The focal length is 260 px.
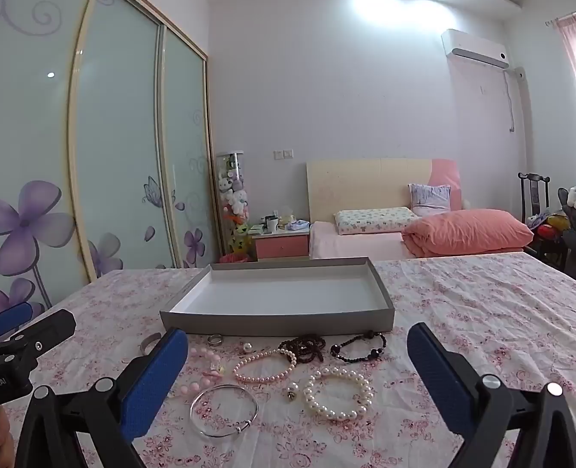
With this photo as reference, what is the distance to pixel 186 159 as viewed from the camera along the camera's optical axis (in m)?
1.93

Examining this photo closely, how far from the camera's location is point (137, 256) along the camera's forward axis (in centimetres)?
130.7

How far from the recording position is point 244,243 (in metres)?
2.31

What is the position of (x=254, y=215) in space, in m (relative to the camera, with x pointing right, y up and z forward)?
(-0.312, 0.180, 2.489)

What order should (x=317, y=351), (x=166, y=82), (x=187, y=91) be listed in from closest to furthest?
(x=317, y=351), (x=166, y=82), (x=187, y=91)

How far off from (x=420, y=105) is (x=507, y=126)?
3.779ft

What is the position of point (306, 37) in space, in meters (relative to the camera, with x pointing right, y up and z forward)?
(0.157, 1.927, 2.059)

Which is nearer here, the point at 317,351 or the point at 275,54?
the point at 317,351

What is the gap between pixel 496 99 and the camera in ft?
6.37

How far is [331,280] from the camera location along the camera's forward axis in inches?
18.81

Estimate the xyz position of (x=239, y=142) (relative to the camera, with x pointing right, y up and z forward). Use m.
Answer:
(-0.452, 0.863, 2.355)

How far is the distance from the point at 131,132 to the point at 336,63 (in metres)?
1.89

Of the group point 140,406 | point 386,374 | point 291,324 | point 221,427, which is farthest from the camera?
point 291,324

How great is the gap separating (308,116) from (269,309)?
221.1 centimetres

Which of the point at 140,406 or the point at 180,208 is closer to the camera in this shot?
the point at 140,406

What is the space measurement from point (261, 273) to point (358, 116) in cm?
215.4

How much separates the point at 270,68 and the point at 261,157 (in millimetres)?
903

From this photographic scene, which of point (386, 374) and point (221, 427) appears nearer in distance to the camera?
point (221, 427)

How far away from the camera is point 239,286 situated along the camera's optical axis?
0.49 metres

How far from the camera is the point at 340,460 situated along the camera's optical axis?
0.469 ft

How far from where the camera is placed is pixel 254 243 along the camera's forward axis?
2.28 m

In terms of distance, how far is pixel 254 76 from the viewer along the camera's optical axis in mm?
2200

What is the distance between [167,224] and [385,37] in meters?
2.60
